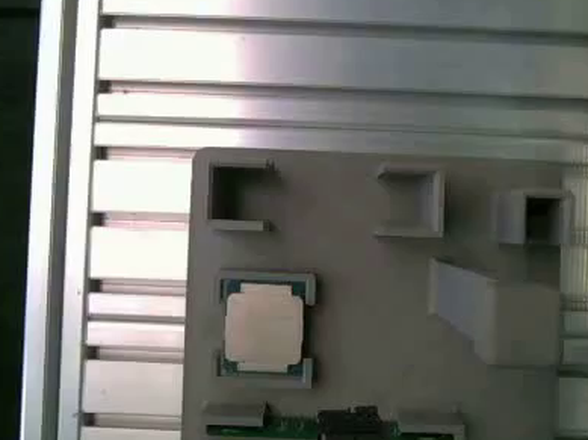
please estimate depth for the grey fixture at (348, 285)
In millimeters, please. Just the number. 351
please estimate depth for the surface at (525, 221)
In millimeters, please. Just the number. 310
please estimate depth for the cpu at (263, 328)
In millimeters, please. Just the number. 338
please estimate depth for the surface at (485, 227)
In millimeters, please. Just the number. 348
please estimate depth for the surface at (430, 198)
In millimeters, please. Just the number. 323
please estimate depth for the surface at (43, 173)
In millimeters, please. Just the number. 363
